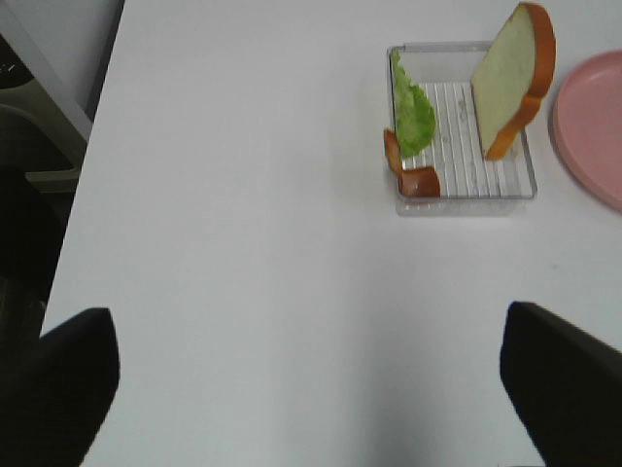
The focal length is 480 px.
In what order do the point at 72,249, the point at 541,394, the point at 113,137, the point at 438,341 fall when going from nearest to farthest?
the point at 541,394 → the point at 438,341 → the point at 72,249 → the point at 113,137

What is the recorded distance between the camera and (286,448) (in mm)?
418

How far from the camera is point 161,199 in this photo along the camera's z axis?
0.521 m

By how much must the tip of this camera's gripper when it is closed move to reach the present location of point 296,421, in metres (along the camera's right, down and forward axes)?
(-0.011, 0.153, 0.306)

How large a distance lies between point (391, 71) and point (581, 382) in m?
0.473

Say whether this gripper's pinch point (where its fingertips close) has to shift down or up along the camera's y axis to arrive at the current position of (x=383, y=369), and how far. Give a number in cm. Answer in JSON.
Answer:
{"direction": "down", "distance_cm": 11.3}

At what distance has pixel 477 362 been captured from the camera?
1.459 ft

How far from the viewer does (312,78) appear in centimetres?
58.8

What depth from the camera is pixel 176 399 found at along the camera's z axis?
17.19 inches

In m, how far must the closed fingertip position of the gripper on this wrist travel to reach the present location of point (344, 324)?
0.351

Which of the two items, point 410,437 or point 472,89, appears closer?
point 410,437

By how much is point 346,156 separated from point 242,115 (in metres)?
0.133

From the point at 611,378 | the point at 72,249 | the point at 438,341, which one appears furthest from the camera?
the point at 72,249

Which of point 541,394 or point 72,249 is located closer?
point 541,394

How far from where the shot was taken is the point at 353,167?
53.4 centimetres

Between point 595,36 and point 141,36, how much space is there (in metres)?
0.571

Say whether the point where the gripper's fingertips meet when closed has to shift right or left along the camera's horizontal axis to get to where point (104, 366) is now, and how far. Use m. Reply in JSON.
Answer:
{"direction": "left", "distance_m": 0.048}

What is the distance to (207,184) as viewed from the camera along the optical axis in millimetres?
528

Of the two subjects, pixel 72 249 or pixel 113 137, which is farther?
pixel 113 137

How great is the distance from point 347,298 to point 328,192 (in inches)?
4.67

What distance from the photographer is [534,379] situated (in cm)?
10.7

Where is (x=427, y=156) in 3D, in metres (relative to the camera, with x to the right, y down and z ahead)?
(0.132, -0.063, 0.539)

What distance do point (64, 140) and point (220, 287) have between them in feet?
2.601

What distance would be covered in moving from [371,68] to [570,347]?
21.18 inches

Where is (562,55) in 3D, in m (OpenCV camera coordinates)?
(0.309, -0.191, 0.592)

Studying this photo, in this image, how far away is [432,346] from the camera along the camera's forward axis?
451 millimetres

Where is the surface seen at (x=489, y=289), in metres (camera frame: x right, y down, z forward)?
(0.177, 0.076, 0.473)
